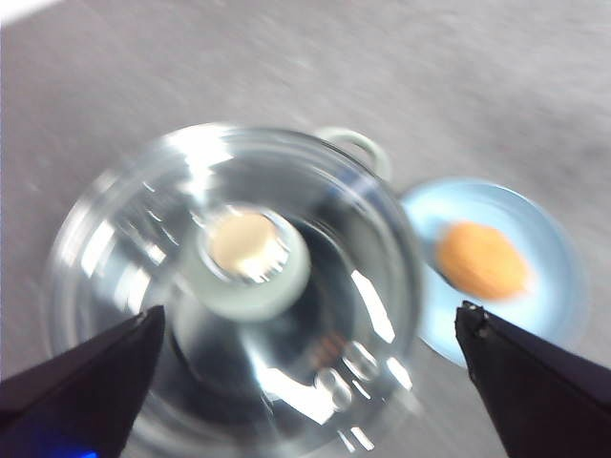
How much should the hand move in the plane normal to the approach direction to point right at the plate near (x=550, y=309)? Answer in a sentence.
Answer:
Move the gripper 0.239 m right and 0.157 m down.
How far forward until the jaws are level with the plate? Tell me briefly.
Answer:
Roughly 0.267 m.
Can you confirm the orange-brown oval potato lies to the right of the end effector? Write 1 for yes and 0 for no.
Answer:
1
